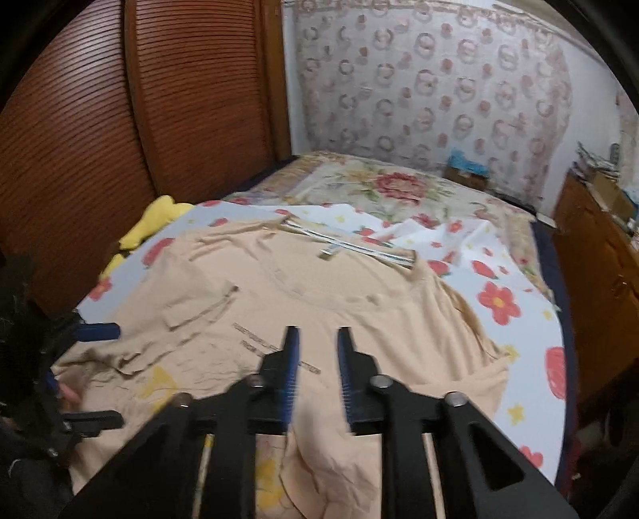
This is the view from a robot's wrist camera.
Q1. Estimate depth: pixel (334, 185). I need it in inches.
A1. 41.9

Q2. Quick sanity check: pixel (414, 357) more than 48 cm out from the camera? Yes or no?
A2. no

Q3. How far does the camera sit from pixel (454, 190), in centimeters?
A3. 103.9

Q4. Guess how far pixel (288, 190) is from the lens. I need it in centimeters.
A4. 98.6

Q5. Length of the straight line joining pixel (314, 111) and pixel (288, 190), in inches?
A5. 53.5

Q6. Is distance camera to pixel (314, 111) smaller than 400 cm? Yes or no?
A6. yes

